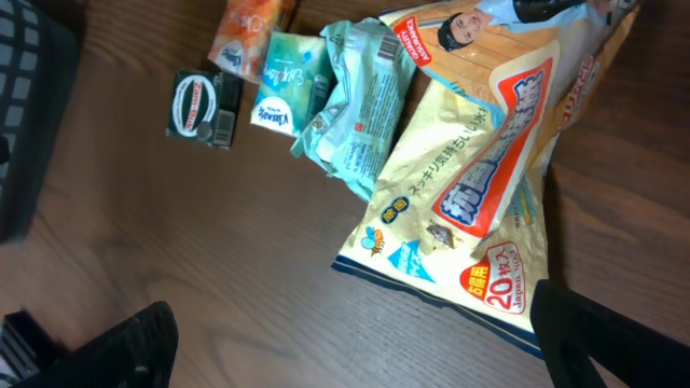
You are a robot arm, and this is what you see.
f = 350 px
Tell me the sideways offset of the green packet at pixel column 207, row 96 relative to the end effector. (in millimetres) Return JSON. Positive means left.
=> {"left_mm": 118}
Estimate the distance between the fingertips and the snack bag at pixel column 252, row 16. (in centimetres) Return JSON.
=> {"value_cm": 25.6}
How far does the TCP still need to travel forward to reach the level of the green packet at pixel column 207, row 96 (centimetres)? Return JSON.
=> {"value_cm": 23.8}
